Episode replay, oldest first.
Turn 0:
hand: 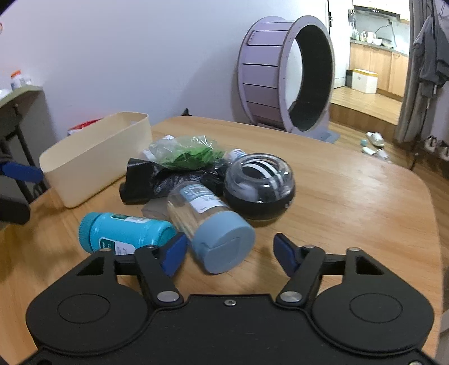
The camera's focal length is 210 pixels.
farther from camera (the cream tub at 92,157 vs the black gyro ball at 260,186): cream tub
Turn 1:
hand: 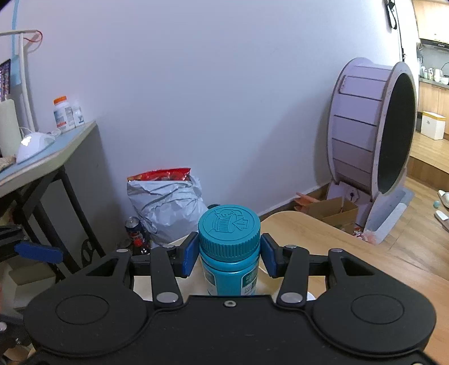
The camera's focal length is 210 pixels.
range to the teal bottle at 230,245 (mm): 120
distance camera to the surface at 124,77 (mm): 573
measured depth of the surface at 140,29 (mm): 523
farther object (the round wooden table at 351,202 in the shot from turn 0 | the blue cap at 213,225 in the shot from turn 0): round wooden table
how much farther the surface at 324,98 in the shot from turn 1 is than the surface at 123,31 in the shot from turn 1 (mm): 500
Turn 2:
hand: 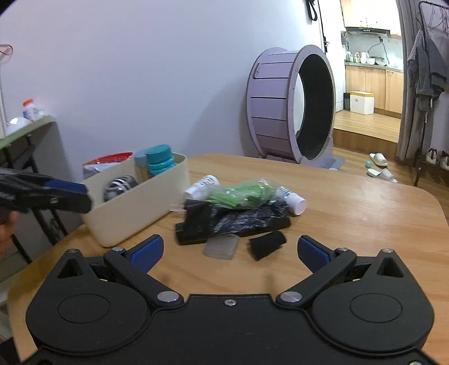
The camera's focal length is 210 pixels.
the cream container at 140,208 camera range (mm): 279
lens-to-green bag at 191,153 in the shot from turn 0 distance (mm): 230
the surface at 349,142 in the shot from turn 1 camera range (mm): 843
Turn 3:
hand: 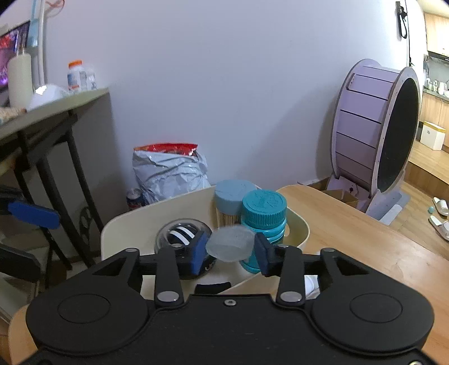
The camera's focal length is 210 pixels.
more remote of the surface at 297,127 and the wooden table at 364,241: surface at 297,127
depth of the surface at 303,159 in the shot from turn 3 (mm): 1122
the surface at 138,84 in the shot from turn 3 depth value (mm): 585
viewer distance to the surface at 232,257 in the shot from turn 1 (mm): 124
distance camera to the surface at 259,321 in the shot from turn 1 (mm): 44
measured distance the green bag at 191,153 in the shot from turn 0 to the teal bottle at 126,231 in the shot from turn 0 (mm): 115
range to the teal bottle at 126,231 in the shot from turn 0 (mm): 151
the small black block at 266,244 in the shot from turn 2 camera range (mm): 230
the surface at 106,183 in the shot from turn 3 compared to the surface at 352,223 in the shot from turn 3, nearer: surface at 352,223 in the shot from turn 3
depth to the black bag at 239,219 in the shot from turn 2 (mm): 259
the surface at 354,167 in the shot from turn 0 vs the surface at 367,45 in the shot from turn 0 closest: surface at 354,167 in the shot from turn 0
